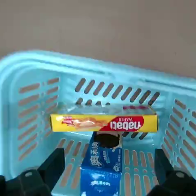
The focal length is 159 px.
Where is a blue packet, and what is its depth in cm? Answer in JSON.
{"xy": [100, 162], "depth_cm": 23.9}
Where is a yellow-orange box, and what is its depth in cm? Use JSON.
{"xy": [103, 122], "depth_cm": 28.8}
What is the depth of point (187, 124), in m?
0.293
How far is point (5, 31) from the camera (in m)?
0.336
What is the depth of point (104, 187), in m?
0.230
